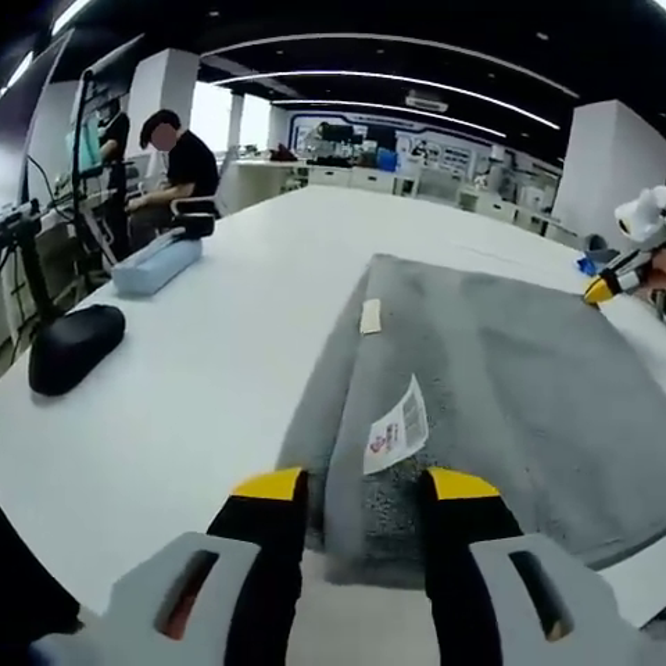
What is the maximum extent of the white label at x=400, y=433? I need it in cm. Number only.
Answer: 4
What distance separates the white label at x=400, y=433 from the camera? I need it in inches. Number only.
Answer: 5
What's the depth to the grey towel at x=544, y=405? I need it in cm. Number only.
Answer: 17
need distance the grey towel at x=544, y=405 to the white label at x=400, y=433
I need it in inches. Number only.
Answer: 4
